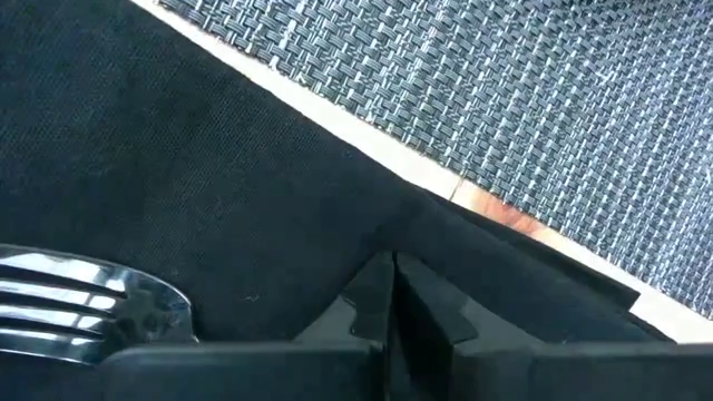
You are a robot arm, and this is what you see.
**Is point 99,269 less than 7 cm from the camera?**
no

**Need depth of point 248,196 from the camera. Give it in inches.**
4.1 in

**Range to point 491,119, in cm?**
12.5 cm

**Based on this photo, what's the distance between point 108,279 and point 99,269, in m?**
0.003 m

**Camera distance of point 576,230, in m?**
0.146 m

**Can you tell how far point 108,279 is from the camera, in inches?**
3.8 in

